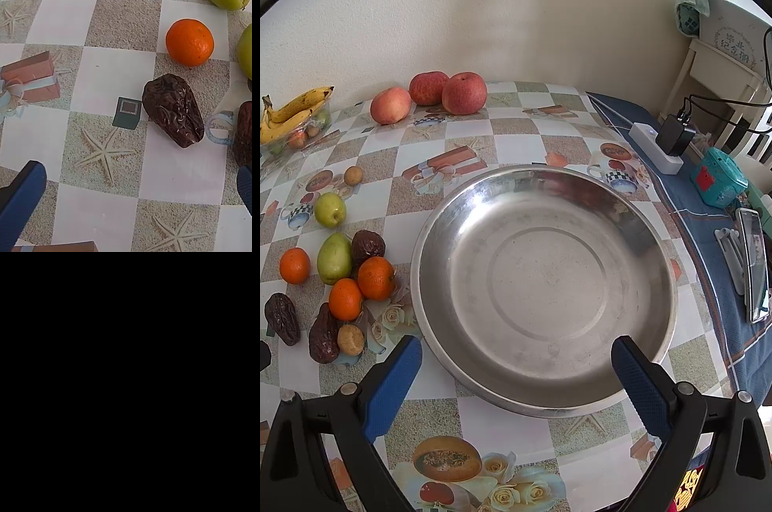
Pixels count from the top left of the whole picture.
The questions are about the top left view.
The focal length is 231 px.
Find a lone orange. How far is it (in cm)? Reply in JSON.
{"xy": [190, 43], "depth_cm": 16.2}
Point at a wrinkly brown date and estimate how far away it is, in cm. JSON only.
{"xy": [173, 111], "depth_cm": 15.2}
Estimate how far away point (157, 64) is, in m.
0.192
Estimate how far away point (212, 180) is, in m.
0.162
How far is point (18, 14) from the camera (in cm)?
21.8
